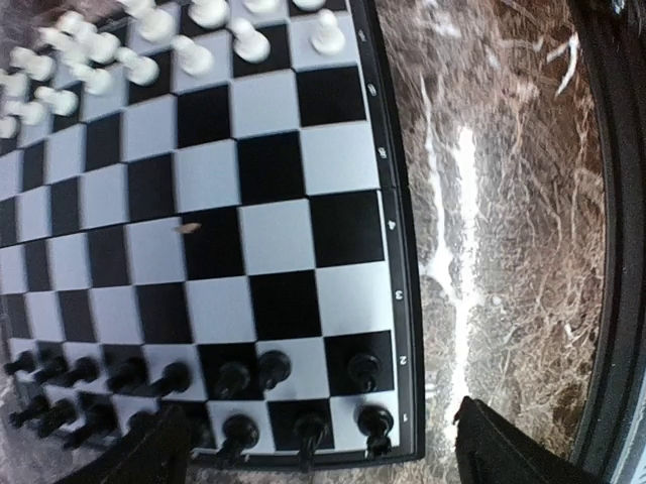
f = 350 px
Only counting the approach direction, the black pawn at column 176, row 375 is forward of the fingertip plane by 2.0 in.
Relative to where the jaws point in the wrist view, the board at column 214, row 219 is 1.3 in up.
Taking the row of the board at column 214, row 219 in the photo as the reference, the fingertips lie below it.
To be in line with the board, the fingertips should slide 2.0 in to the left.
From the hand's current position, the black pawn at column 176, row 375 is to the left.
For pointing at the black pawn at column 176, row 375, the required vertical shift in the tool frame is down.
